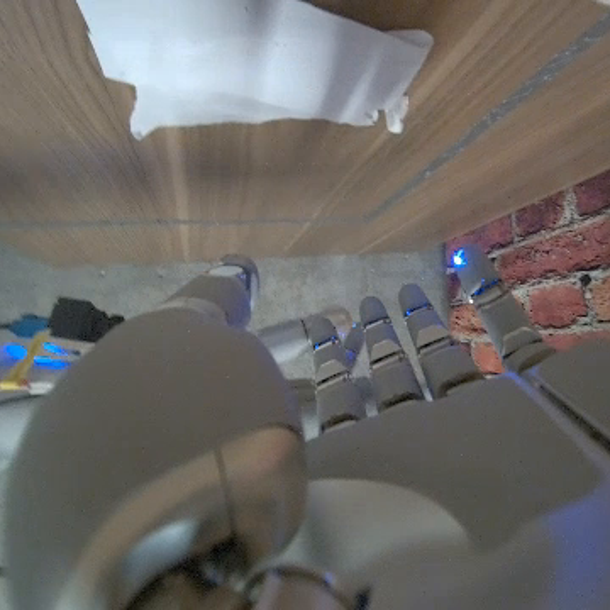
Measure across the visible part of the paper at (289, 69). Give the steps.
Actual size ≈ 19.4 cm
Opposite edges: (102, 69), (419, 69)
Size in pixels = 419 − 102 = 317 px
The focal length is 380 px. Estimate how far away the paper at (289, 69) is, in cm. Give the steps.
Depth = focal length × actual size ÷ size in pixels = 380 × 19.4 ÷ 317 = 23.3 cm
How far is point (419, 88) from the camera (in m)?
0.271
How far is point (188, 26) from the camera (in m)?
0.194
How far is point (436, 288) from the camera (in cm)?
85.6
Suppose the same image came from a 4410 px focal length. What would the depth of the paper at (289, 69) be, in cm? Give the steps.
Depth = focal length × actual size ÷ size in pixels = 4410 × 19.4 ÷ 317 = 269.9 cm
